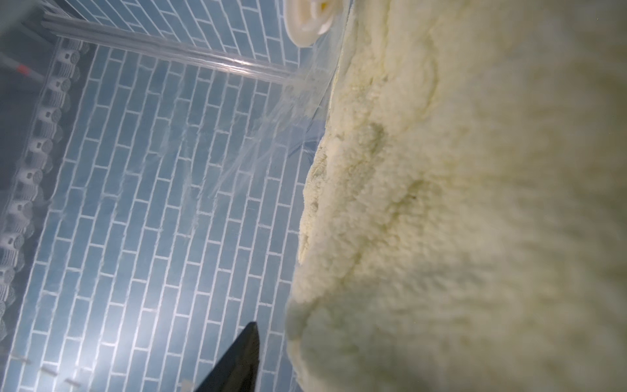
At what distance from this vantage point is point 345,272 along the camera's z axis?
65mm

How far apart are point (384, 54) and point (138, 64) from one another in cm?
81.6

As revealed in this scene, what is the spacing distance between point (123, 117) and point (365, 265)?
79.7cm

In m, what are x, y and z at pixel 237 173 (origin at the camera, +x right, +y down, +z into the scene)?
(-0.218, -0.076, 0.611)

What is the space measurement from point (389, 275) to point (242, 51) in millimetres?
698

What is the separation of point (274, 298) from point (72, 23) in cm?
86.7

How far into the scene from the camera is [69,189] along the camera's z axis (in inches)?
22.63

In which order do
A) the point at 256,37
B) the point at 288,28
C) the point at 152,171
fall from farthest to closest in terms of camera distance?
the point at 152,171 > the point at 256,37 > the point at 288,28

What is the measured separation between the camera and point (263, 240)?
0.601 meters

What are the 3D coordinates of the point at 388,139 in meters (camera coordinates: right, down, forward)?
(0.020, -0.017, 0.062)

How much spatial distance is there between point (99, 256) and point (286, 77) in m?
0.665

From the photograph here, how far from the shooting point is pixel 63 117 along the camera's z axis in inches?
23.17

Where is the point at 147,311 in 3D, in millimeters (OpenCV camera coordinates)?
(-437, 261, 567)

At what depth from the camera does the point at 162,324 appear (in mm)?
567

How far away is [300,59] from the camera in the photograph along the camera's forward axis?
58.0cm

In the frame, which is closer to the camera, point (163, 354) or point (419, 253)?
point (419, 253)

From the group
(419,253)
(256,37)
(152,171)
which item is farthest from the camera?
(152,171)

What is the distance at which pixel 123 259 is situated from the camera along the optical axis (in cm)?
57.1

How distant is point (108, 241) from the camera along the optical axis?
0.572m

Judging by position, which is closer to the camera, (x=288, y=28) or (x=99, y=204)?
(x=288, y=28)

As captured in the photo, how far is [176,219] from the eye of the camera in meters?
0.589

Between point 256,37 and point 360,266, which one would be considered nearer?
point 360,266

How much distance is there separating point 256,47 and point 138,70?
34.5 centimetres
